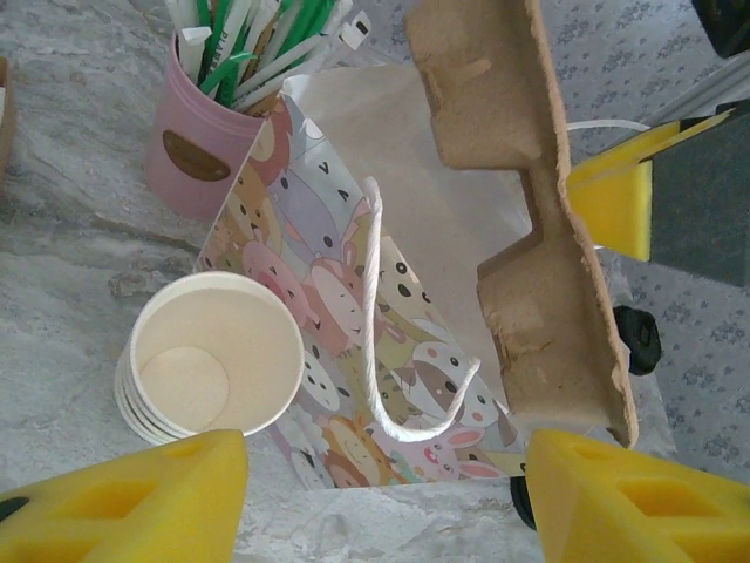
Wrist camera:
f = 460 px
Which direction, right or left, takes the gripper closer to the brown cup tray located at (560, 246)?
right

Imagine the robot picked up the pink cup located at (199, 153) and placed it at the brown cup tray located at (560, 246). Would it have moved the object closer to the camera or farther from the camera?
closer

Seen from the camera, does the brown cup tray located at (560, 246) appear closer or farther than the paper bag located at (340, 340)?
closer

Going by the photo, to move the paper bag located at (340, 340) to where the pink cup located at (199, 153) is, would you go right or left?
left

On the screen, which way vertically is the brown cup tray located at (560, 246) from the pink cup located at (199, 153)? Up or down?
down

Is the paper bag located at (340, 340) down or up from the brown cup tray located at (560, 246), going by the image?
down

